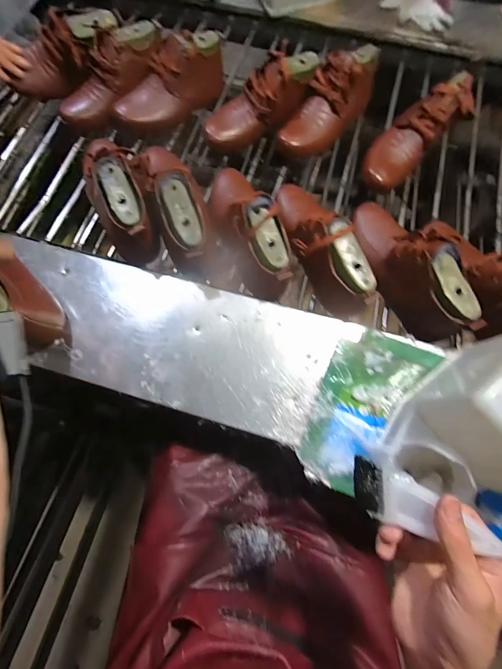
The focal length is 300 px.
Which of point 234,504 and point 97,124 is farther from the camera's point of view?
point 97,124

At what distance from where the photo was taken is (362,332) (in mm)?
474

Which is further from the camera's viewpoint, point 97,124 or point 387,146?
point 97,124

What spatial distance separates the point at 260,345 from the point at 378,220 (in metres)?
0.343

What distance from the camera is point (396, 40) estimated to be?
0.780m

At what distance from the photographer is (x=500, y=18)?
2.607ft

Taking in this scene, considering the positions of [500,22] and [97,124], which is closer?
[97,124]

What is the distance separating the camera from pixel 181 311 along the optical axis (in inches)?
19.88

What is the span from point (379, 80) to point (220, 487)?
1121 mm

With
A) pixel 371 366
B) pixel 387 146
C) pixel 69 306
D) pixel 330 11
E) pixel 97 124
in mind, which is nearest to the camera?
pixel 371 366

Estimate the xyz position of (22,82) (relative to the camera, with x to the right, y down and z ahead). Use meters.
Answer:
(-0.500, -0.551, 0.660)

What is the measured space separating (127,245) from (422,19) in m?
0.962

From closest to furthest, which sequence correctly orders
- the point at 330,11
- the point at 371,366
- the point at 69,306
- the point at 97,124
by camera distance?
the point at 371,366
the point at 69,306
the point at 97,124
the point at 330,11

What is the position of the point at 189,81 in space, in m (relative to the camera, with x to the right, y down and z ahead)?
(-0.128, -0.533, 0.635)

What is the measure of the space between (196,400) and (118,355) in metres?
0.146

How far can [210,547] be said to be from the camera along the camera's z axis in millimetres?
470

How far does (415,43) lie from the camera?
76.6 centimetres

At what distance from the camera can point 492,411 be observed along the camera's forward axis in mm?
293

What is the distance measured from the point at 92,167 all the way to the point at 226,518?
60.8cm

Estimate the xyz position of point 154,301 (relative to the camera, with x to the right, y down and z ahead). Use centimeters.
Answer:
(-16.3, -5.6, 51.1)

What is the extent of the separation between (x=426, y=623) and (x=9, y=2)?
1469 millimetres

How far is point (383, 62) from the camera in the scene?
0.832 meters

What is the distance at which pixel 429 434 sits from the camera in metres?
0.392
